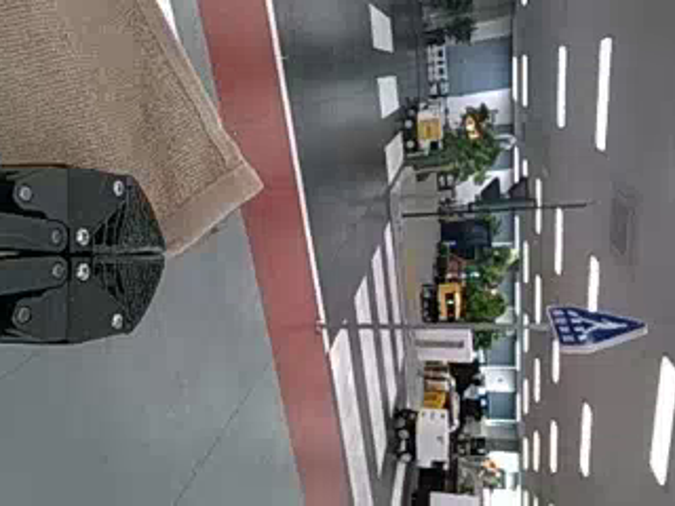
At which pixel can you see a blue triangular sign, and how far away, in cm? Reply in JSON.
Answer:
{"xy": [591, 327], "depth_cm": 273.9}

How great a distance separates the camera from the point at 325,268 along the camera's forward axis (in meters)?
3.575

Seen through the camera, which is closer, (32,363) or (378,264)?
(32,363)

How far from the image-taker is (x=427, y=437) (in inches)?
243.48

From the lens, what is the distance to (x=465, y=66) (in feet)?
45.823

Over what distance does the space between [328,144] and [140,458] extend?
2861mm

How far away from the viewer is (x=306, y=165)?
3.229 metres

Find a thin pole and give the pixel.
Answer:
(484, 327)

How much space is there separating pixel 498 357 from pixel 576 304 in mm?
7977

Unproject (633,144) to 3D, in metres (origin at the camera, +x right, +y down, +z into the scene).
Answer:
(2.930, -1.078, 4.633)

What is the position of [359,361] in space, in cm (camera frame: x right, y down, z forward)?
(20.9, 105.8, 448.2)

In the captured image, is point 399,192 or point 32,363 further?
point 399,192

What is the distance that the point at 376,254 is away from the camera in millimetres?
5575

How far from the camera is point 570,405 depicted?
26.385ft

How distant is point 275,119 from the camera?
8.941 ft

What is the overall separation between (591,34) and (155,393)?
660.9 centimetres

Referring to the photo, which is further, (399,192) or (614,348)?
(399,192)

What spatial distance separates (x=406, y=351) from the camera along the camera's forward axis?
7.147 metres

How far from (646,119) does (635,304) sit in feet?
6.043
